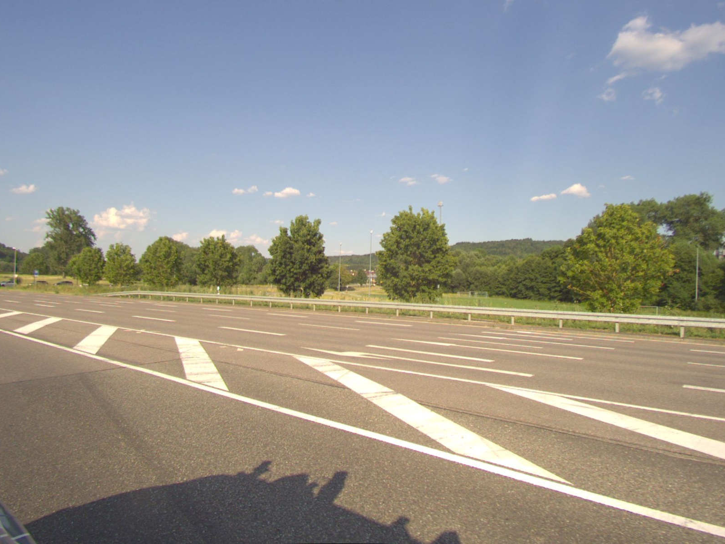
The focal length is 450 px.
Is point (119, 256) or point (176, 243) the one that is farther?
point (119, 256)

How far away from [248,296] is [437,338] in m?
25.3

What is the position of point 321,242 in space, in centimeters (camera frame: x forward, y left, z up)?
(4692, 427, 296)

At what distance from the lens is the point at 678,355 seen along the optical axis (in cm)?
1052

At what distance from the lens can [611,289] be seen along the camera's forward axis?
2806 cm

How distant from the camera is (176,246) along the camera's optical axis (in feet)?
222

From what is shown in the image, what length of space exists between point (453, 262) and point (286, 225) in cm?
1848

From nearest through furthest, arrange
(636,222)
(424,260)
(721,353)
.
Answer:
1. (721,353)
2. (636,222)
3. (424,260)

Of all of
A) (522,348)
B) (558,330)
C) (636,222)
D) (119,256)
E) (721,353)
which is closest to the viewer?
(522,348)

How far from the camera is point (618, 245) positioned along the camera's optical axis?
3083 centimetres

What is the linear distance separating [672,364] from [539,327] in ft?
29.5

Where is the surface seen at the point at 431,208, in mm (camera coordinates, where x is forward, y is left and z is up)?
(38240, -5707, 5183)

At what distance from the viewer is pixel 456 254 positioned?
125ft

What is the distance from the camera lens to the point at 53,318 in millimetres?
12264

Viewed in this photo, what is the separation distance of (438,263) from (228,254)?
3352 centimetres

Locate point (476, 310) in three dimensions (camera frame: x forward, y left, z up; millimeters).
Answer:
(22970, -5684, -1895)

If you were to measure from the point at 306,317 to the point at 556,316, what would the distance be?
11.3 metres

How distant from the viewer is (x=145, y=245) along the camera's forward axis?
67781mm

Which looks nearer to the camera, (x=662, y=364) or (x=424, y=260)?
(x=662, y=364)

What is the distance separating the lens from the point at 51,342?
28.5 ft

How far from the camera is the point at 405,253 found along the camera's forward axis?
37.8 meters

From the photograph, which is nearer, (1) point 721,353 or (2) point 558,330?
(1) point 721,353

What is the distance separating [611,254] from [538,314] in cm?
849
